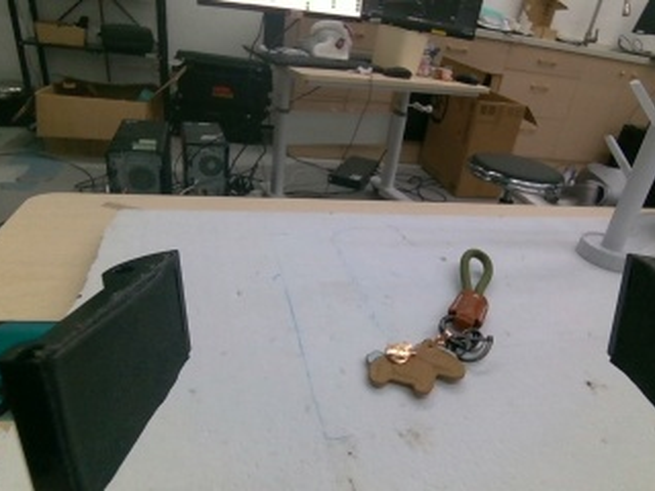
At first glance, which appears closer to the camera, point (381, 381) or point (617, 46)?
point (381, 381)

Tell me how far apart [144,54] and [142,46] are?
0.045 meters

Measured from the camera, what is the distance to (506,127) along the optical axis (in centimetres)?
219.7

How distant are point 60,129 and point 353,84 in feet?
4.978

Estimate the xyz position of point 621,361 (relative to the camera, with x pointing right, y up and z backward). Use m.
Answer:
(0.062, -0.024, -0.089)

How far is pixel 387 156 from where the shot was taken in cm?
214.7

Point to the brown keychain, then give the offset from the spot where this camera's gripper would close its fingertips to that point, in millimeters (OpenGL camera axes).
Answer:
(432, 346), offset (47, -55, -155)

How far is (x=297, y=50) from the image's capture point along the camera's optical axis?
1.744 m

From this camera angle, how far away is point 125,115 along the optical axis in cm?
212.2

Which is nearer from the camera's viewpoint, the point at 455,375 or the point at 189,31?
the point at 455,375

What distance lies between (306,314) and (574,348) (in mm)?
182

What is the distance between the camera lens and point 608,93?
8.398ft

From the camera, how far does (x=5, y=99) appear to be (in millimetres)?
2383

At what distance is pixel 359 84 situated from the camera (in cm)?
144.1

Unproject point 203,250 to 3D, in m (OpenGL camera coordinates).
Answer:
(-0.095, -0.004, -0.349)

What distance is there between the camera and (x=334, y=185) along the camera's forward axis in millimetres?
2339

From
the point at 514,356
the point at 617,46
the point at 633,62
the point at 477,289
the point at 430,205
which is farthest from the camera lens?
the point at 617,46

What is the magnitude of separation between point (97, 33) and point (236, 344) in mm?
3048
